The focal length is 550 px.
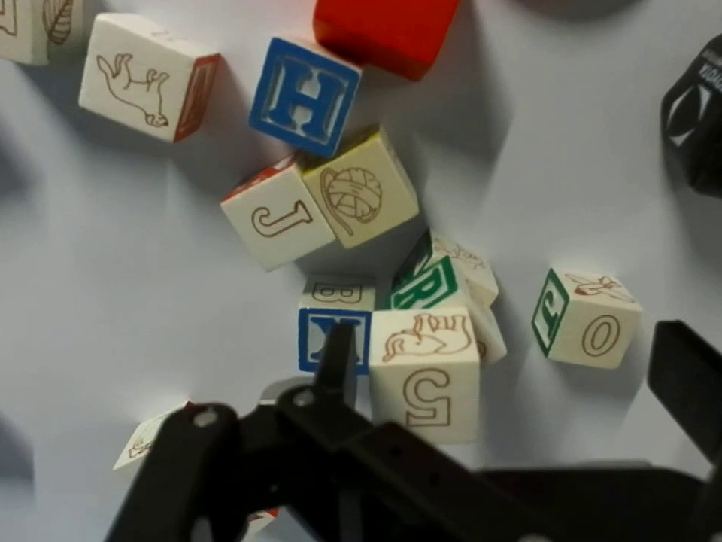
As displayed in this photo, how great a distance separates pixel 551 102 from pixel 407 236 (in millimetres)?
75

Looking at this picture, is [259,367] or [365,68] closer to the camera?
[365,68]

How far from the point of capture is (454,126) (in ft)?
0.673

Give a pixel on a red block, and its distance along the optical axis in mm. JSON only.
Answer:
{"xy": [391, 31], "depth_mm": 164}

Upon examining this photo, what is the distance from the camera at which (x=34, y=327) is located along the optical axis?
0.255 m

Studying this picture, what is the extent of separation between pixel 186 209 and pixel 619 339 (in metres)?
0.177

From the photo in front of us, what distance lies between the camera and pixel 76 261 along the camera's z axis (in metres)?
0.239

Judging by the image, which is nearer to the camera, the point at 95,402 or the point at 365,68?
the point at 365,68

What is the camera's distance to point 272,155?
214 millimetres

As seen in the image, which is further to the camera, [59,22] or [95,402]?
[95,402]

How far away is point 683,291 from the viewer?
0.228m

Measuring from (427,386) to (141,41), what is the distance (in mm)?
133

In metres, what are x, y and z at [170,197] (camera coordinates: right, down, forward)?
(-0.075, -0.029, 0.224)

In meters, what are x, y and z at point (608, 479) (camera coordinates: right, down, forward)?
(0.042, 0.035, 0.090)

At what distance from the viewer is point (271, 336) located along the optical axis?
0.819 ft

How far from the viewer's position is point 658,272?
0.225 metres

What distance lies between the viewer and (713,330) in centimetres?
23.5

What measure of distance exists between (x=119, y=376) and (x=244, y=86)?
0.147m
